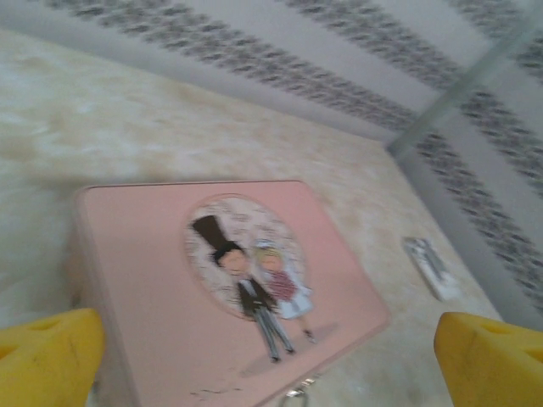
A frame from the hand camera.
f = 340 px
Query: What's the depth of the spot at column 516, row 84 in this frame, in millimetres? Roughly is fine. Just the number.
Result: 700
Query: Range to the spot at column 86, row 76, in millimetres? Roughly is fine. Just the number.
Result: 428
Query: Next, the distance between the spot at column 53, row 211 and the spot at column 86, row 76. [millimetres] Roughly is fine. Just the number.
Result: 220
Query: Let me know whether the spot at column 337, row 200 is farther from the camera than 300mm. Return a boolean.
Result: True
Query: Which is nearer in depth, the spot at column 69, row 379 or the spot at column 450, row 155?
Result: spot at column 69, row 379
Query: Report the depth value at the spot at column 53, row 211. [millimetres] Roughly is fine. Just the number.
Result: 297
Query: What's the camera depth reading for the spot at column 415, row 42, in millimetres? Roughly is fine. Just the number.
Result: 652
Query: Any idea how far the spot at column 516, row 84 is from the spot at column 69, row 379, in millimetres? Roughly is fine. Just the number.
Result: 899
